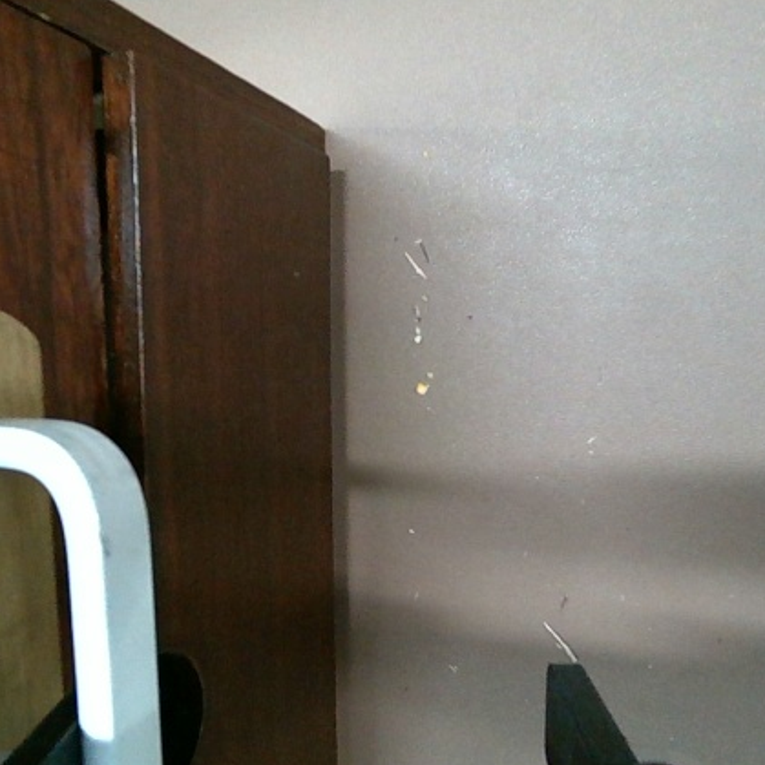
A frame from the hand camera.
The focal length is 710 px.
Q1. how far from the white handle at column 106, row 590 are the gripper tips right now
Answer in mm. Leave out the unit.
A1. 68

